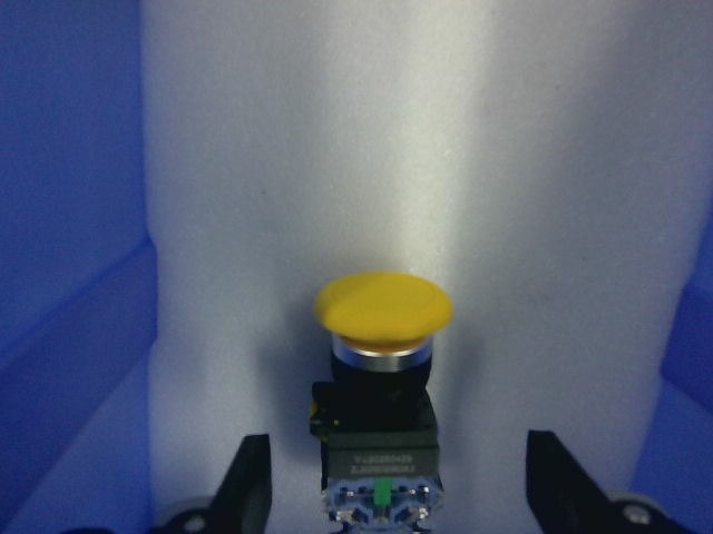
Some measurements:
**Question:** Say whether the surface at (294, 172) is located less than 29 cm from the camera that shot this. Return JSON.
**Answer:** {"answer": true}

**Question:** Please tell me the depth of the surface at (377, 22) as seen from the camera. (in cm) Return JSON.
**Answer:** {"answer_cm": 15.3}

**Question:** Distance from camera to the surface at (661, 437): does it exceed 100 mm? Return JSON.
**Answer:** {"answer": true}

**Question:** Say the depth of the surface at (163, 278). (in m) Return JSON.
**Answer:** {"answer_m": 0.172}

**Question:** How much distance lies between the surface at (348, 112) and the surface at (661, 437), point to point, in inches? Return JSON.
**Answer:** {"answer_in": 6.3}

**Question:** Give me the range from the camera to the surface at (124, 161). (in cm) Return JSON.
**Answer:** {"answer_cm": 14.8}

